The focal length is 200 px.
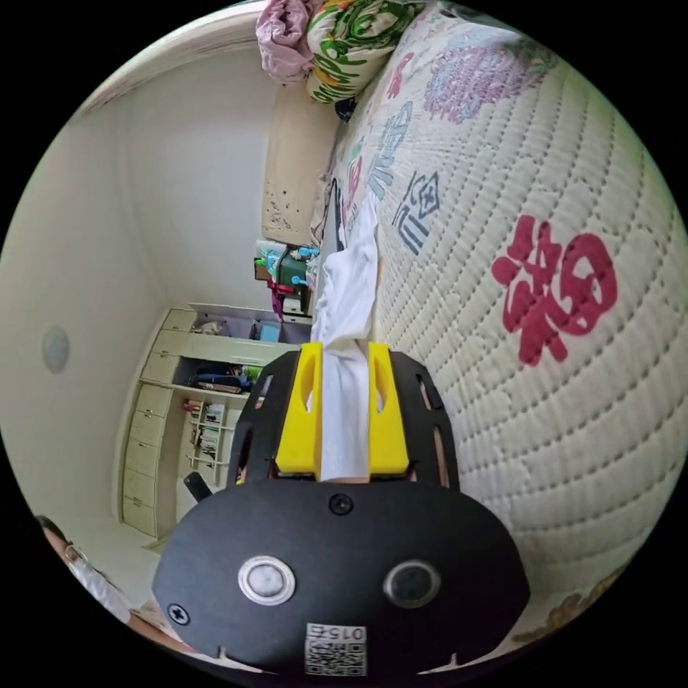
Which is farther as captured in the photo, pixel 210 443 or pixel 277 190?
pixel 210 443

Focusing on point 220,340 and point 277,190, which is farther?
point 220,340

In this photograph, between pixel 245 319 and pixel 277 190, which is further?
pixel 245 319

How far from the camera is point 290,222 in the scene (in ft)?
7.629

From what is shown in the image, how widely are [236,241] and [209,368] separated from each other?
8.122 ft

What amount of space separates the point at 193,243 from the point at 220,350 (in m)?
2.060

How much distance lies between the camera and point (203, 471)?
3.075m

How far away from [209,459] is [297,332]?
131.21 inches

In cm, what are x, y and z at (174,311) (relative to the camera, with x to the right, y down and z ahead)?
(-370.4, -88.0, 357.5)

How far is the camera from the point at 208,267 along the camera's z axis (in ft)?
9.519

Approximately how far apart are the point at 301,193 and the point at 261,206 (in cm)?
57.1

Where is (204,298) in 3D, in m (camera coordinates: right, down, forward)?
(-2.721, -1.052, 3.459)

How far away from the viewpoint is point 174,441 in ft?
9.674

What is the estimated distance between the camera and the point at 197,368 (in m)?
3.512

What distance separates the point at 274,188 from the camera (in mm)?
1937

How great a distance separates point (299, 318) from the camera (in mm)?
3375

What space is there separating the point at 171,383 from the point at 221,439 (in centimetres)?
148.3

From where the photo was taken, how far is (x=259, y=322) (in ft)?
13.786

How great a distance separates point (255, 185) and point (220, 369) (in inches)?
130.19

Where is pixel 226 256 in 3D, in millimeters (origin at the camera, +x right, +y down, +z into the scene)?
(-1840, -1533, 2790)

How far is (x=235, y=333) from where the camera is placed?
4060 mm
